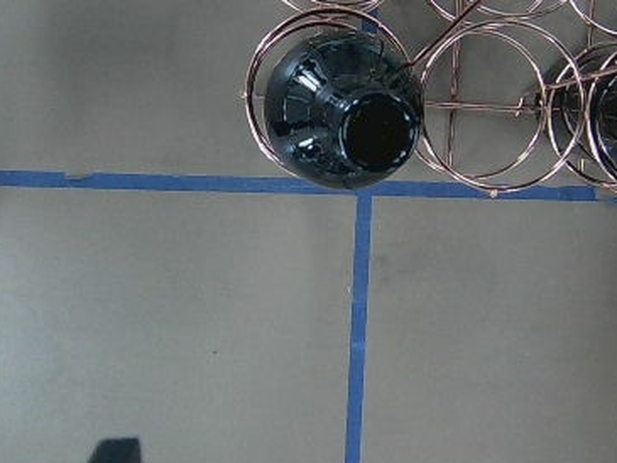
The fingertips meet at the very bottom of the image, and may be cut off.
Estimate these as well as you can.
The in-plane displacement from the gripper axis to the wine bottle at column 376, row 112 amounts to 0.6 cm to the right and 6.6 cm up.
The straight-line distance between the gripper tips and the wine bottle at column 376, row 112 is 11.3 cm.
